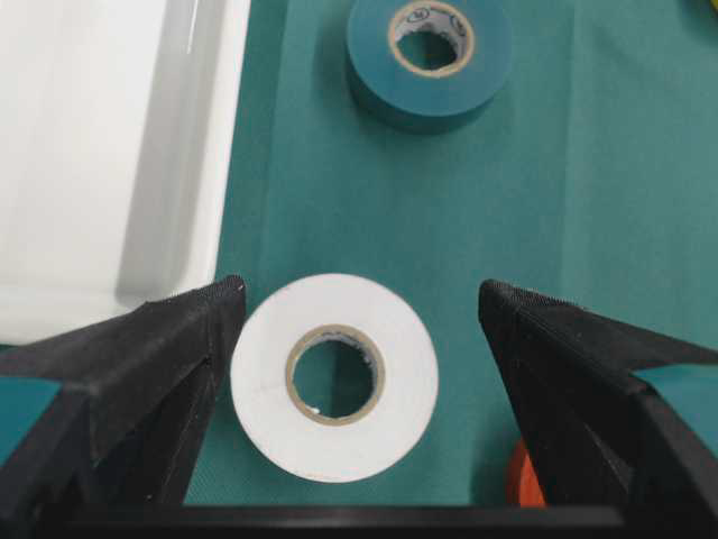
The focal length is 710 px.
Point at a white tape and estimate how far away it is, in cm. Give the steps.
Pixel: (394, 371)
Opposite edges: (334, 274), (334, 482)
Size in pixels = 482 - 274 = 208 px
Real size ≈ 7.5 cm
Depth = focal length * real size / size in pixels = 710 * 7.5 / 208 = 25.6 cm
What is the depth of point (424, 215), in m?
0.30
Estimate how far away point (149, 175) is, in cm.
29.0
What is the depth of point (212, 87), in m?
0.26
